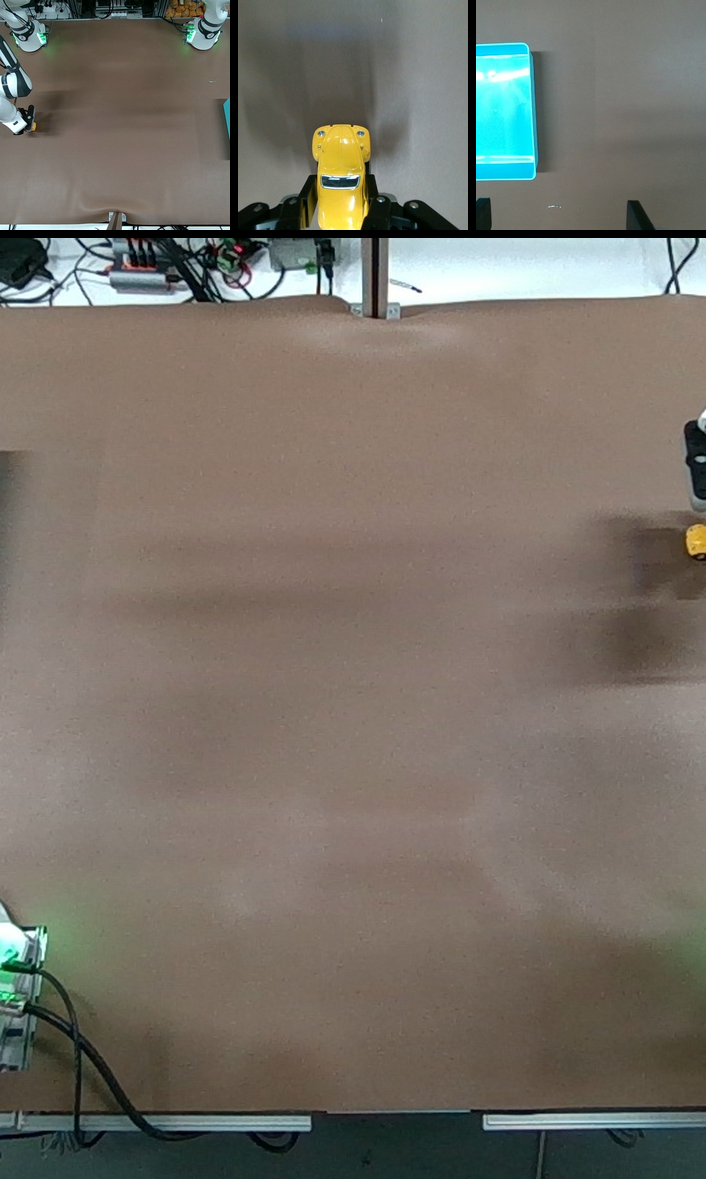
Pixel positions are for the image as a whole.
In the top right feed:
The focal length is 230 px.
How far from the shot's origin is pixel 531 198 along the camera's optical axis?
65.5 centimetres

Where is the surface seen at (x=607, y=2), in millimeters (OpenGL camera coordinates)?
(41, 287, -607)

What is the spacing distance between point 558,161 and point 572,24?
0.372 m

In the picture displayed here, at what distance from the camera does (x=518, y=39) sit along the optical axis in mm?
601

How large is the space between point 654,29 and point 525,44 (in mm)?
339

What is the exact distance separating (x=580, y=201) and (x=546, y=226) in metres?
0.131

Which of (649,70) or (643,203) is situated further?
(643,203)

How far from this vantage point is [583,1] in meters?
0.603

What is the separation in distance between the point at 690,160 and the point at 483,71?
62.7cm

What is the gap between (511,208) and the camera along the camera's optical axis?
0.654 meters

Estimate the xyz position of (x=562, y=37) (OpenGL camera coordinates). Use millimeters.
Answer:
(-75, 201, -609)

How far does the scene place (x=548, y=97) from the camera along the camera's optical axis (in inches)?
24.59

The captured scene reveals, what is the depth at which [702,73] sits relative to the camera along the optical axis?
0.648 metres

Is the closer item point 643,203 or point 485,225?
point 485,225

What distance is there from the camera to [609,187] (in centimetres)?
66.8

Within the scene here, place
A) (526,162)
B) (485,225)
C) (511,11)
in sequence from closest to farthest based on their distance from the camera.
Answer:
(485,225)
(511,11)
(526,162)

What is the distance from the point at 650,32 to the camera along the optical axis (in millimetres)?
625
